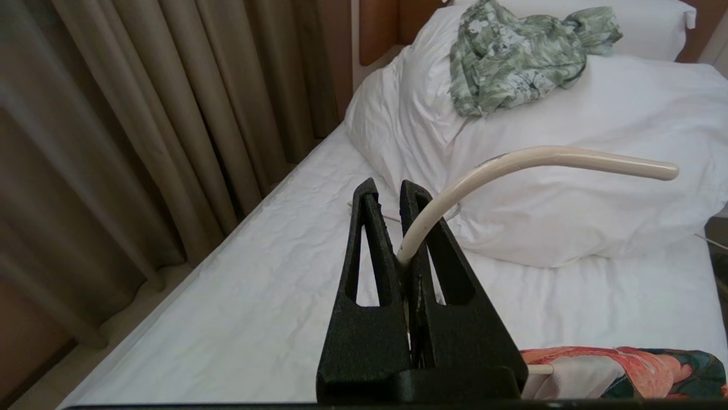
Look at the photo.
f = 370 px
1. How distant is pixel x=119, y=62 from pixel x=241, y=109 (metres)? Digits only.
0.54
2. How distant is pixel x=121, y=150 from pixel x=137, y=122 (metres)? Digits only.
0.21
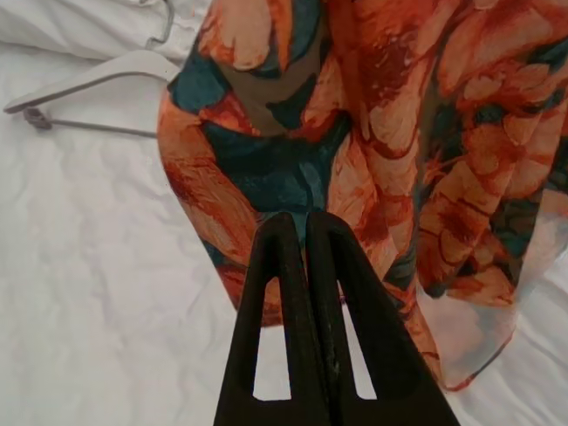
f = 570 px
3. How distant is pixel x=21, y=239 from pixel x=78, y=147 (metres)? Digits only.
0.18
4. How distant is pixel x=140, y=415 from pixel x=93, y=82 (metres)? Digits only.
0.56
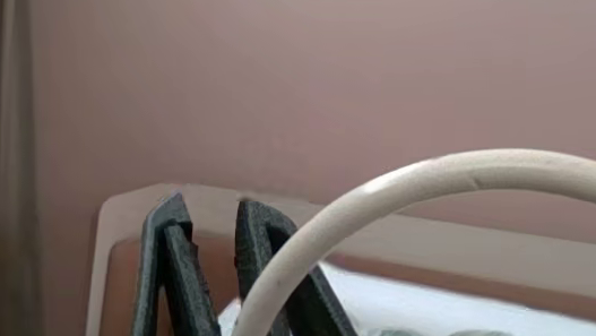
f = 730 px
5. How distant is pixel x=478, y=256 from pixel x=398, y=93 (metres)? Digits only.
0.41
6. How distant is pixel x=123, y=149 from pixel x=52, y=110 (metres)? Digits only.
0.24
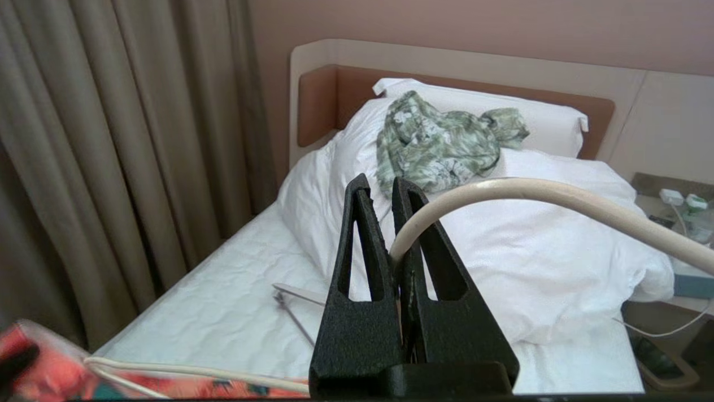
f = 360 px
7. How distant is the green leafy garment located at x=441, y=145 from pixel x=25, y=67 (metres)? Digits only.
1.27
8. How distant is pixel x=288, y=357 from pixel x=55, y=197 (metres)? Digits only.
1.03
